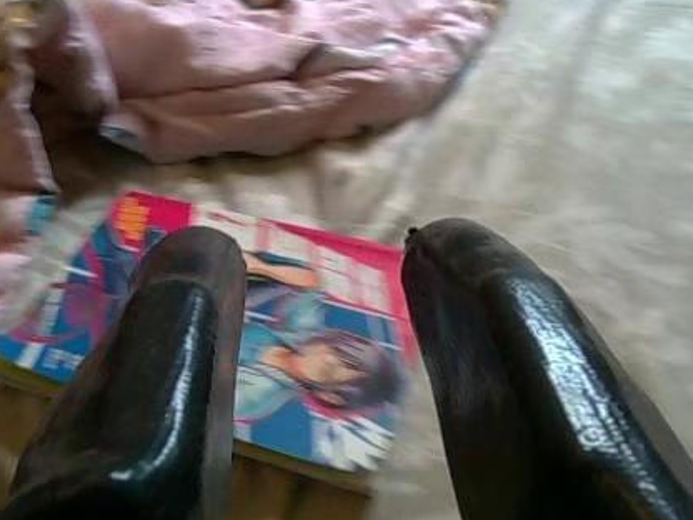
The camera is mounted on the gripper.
<question>How far does the surface at column 50, row 235 lie from the point of view of this shot, in cm?</question>
<answer>41.7</answer>
<question>How far does the book at pixel column 309, row 367 lie from the point of view of this shot, in cm?</question>
<answer>34.4</answer>
<question>How far does the surface at column 320, row 444 lie from the point of view of this shot, in cm?</question>
<answer>31.1</answer>
<question>How far does the surface at column 307, row 164 lie from the point of view of this shot, in cm?</question>
<answer>47.0</answer>
